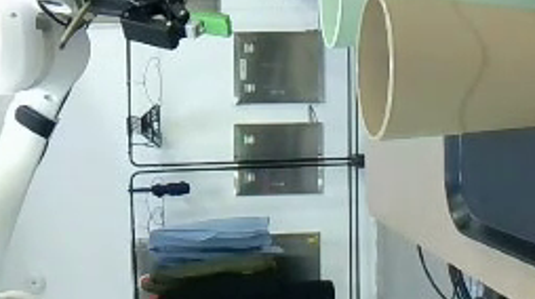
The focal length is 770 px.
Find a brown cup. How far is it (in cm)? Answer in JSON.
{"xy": [500, 74], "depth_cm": 41.3}
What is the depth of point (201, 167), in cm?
445.0
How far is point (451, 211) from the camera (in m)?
0.741
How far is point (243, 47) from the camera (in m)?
4.524
